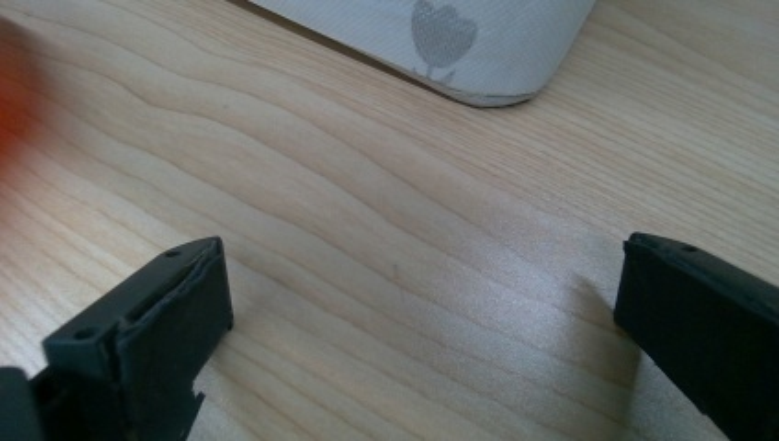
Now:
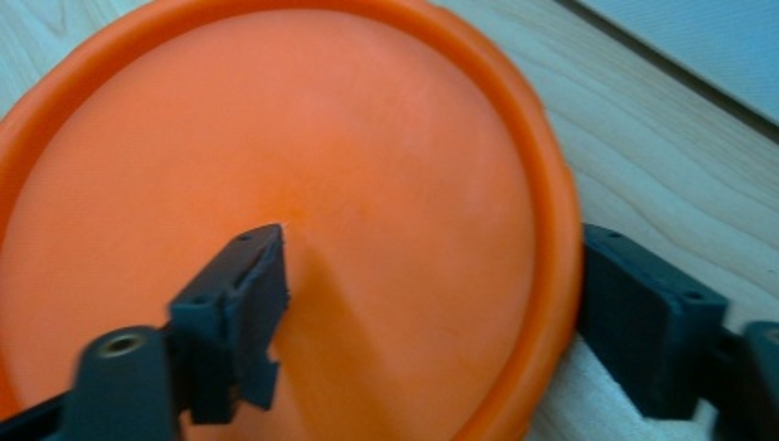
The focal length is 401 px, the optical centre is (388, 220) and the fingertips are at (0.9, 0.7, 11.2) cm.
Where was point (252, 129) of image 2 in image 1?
out of view
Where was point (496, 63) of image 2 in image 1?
out of view
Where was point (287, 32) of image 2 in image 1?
out of view
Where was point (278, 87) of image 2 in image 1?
out of view
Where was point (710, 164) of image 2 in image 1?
[200, 40]
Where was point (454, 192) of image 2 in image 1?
out of view
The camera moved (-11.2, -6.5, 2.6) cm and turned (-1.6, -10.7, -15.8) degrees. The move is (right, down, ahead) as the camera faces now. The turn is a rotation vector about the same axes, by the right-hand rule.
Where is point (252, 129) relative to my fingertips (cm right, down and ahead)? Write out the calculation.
In image 1: out of view, so can't triangulate
Estimated depth ≈ 11.2 cm
Right of the camera = (x - centre x) · depth / focal length = (252 - 388) · 11.2 / 401 = -3.8 cm
Down from the camera = (y - centre y) · depth / focal length = (129 - 220) · 11.2 / 401 = -2.5 cm
From the fingertips = (right, down, depth) - fingertips = (-3.8, -2.5, 11.2) - (0.9, 0.7, 11.2) = (-4.7, -3.2, 0.0) cm
Would closing now pinch that exact spot? no
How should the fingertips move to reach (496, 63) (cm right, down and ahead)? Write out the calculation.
In image 1: out of view, so can't triangulate
Estimated depth ≈ 10.2 cm
Right of the camera = (x - centre x) · depth / focal length = (496 - 388) · 10.2 / 401 = 2.7 cm
Down from the camera = (y - centre y) · depth / focal length = (63 - 220) · 10.2 / 401 = -4.0 cm
From the fingertips = (right, down, depth) - fingertips = (2.7, -4.0, 10.2) - (0.9, 0.7, 11.2) = (1.8, -4.7, -1.0) cm
Would closing now pinch that exact spot? no
